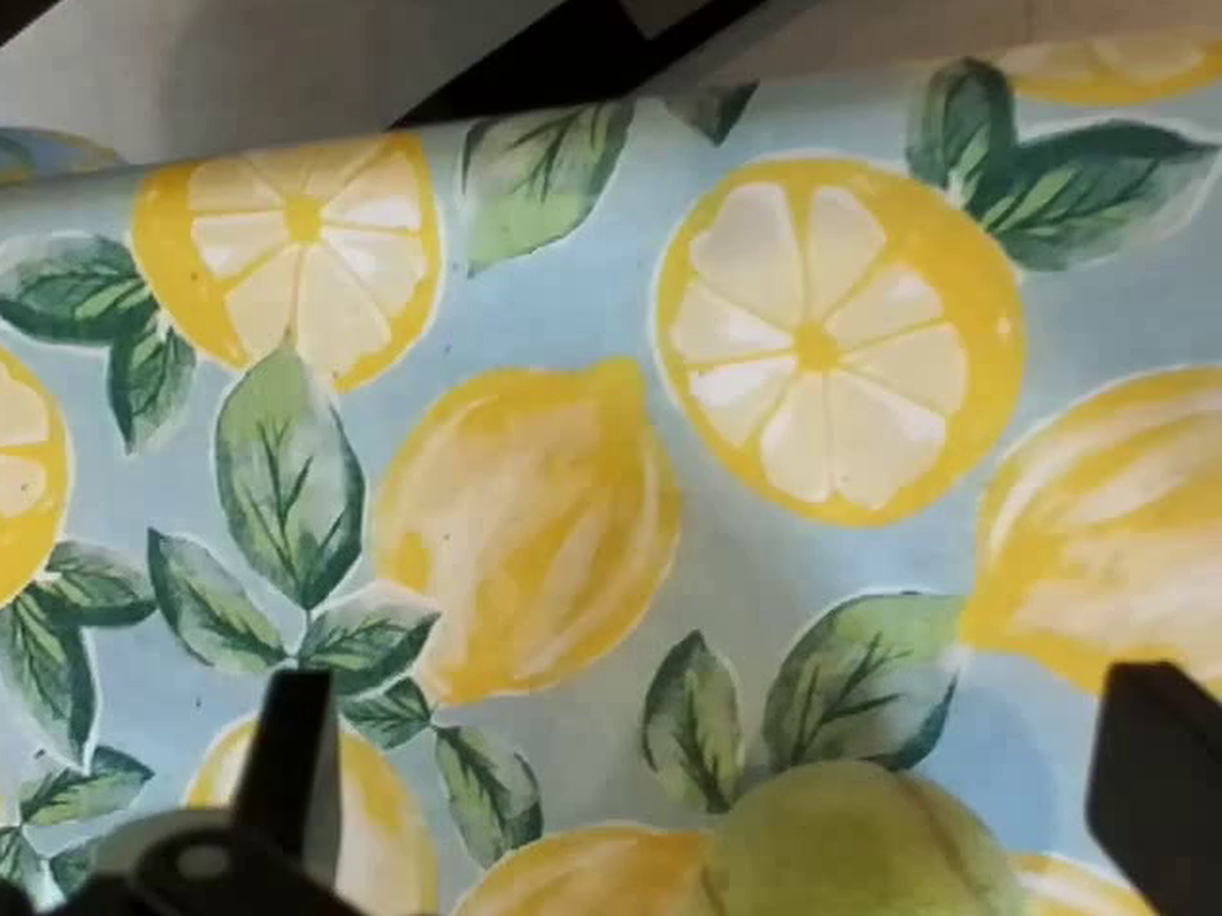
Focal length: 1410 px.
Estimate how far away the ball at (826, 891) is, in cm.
25.8
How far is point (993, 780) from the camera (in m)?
0.305
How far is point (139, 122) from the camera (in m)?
1.140
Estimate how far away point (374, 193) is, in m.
0.320
